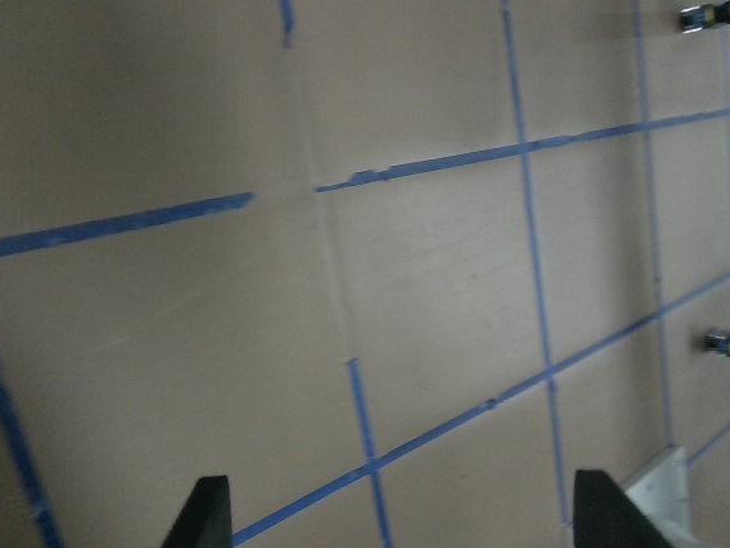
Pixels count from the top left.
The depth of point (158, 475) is 411mm.
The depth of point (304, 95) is 481mm.
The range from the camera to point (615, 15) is 661mm.
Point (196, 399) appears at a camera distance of 427mm.
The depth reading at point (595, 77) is 659mm.
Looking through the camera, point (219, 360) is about 438mm away.
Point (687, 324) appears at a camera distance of 802mm.
